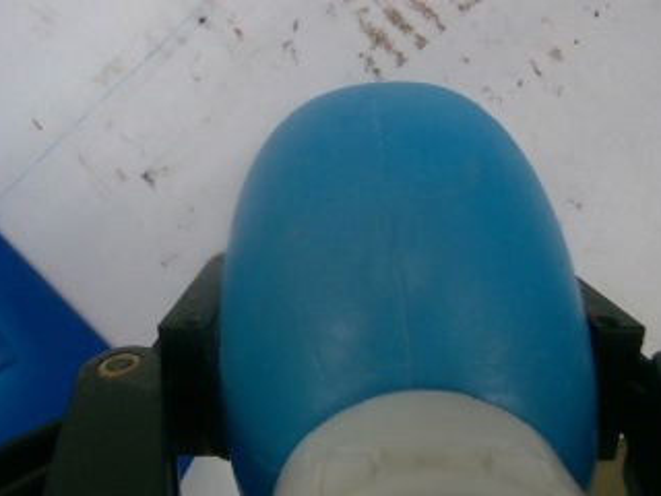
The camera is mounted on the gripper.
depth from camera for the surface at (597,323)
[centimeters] 7.9 cm
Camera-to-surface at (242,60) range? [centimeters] 20.3 cm
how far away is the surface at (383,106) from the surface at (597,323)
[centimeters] 5.7 cm
